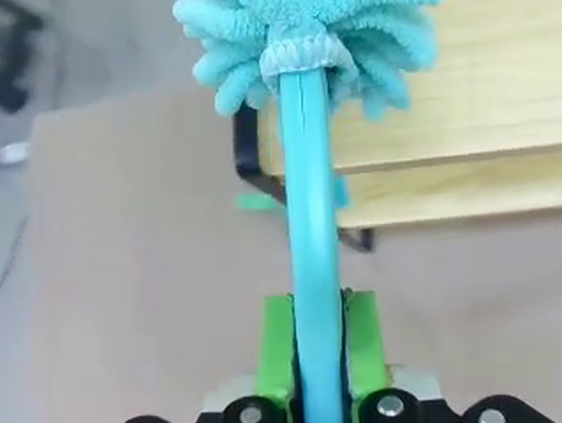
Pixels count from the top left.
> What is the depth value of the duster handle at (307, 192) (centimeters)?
12.4 centimeters
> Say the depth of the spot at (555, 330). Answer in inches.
21.5 inches
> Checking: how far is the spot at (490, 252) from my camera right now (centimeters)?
57.4 centimeters
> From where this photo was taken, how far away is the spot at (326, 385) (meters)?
0.124 meters
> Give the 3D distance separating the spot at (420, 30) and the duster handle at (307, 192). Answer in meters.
0.040 meters
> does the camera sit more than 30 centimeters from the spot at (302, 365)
no
